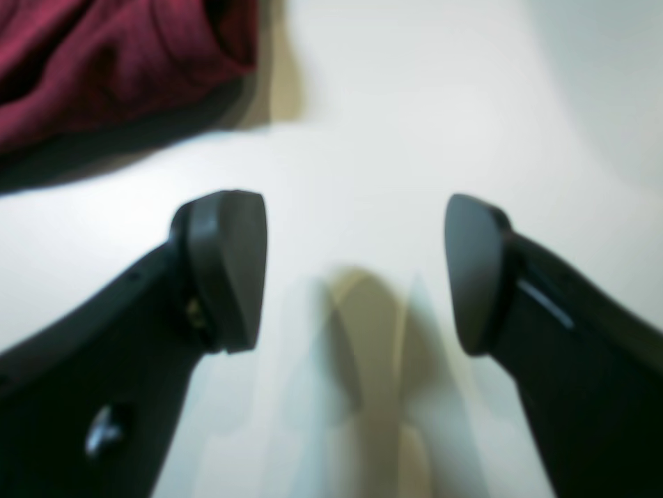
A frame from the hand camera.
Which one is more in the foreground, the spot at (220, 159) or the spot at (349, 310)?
The spot at (349, 310).
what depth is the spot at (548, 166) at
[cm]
14.1 cm.
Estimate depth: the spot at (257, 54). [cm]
15.9 cm.
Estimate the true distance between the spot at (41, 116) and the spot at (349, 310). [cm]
14.0 cm.
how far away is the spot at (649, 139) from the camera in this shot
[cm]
13.9 cm.
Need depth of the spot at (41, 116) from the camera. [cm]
15.3 cm.
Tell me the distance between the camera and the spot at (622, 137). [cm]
14.0 cm.
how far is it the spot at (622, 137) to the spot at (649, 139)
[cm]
1.0 cm.
